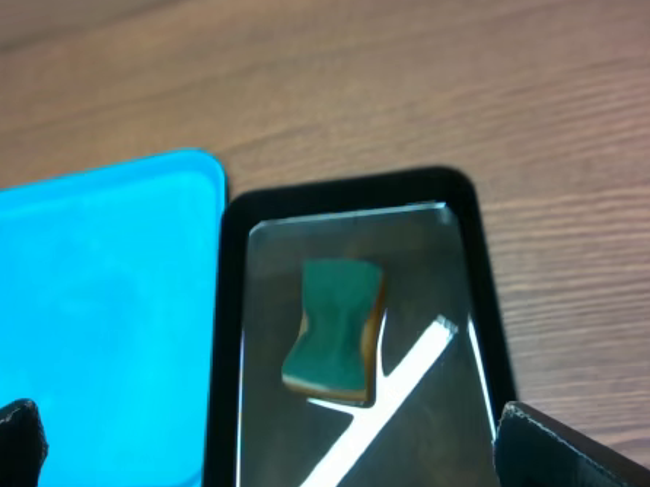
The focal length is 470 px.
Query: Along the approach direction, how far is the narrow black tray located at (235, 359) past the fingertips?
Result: 0.214 m
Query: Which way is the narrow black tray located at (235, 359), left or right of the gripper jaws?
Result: Left
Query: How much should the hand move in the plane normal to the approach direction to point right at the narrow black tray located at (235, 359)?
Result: Left: 0.025 m, down: 0.145 m
